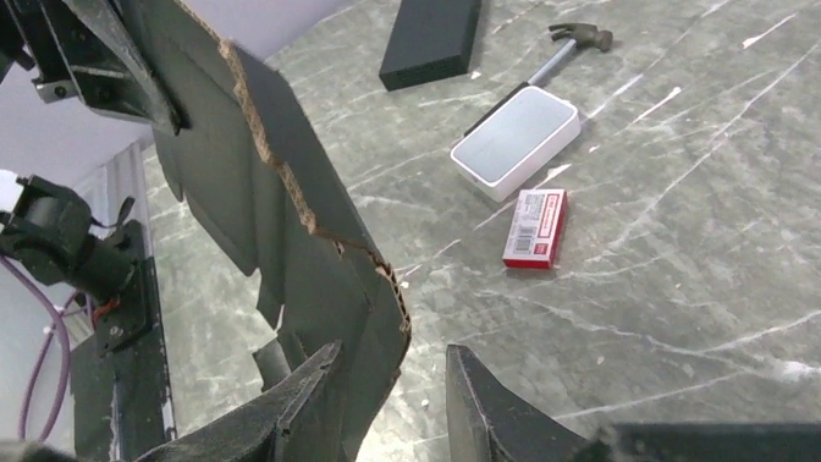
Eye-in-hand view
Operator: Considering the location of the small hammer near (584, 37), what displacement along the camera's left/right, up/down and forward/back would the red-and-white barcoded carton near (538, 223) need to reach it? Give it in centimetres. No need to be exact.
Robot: right by 7, then up by 19, then forward by 9
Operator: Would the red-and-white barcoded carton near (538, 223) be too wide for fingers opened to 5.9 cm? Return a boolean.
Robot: false
